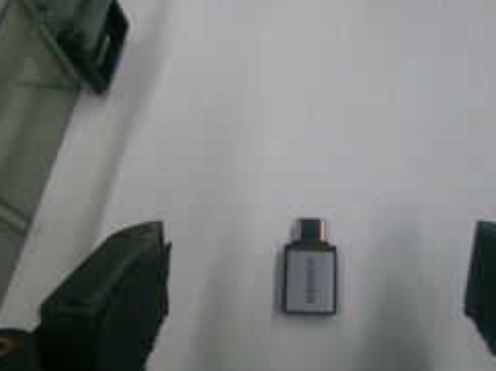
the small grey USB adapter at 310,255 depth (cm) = 12.0
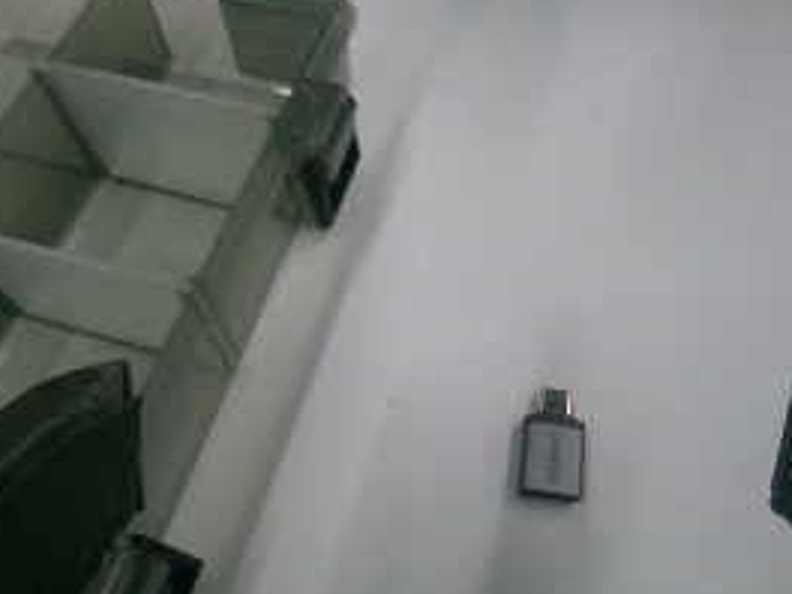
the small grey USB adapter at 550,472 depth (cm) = 14.9
